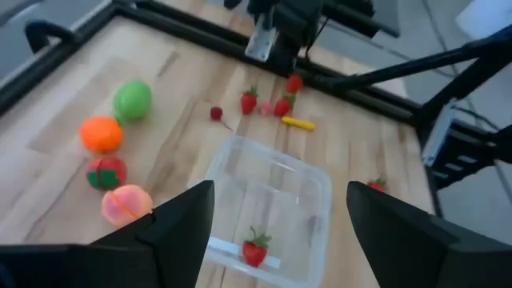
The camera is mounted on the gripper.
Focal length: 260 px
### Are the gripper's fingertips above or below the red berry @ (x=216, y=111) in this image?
below

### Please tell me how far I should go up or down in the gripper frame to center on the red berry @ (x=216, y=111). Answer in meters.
down: 0.043

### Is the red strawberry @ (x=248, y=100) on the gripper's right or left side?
left

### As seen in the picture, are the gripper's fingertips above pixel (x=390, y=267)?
yes

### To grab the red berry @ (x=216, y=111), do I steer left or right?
left

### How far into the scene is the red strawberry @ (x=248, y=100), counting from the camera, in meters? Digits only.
0.483

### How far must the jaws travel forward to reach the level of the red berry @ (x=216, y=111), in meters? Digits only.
0.356

